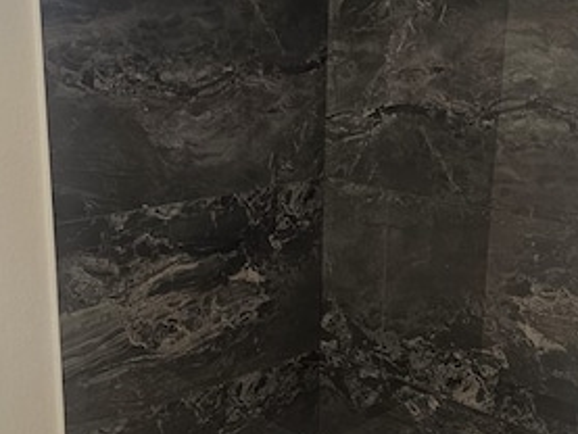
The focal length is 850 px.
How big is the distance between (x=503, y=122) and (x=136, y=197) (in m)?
0.96

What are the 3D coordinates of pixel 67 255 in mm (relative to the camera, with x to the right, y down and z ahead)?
(-555, 98, 2122)

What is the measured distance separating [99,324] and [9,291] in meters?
0.26

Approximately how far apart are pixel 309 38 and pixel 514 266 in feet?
2.93

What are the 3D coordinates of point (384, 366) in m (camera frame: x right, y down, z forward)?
(0.29, 0.46, 2.61)

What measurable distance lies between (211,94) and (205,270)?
0.49 meters

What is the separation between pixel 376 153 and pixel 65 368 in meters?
1.07

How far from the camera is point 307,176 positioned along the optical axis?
8.66 ft

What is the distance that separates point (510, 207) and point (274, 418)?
104 centimetres

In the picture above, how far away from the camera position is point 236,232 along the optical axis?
248 cm

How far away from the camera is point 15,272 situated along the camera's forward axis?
2.05m

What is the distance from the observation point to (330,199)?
8.81ft

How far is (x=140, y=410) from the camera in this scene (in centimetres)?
235

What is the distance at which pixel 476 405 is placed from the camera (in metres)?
2.36

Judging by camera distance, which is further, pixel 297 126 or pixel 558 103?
pixel 297 126

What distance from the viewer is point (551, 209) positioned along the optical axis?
211cm

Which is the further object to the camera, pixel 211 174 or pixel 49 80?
pixel 211 174

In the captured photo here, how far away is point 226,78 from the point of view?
2362 millimetres

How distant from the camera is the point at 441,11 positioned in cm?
228

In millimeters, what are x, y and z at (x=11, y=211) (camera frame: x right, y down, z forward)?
(-659, -11, 2011)
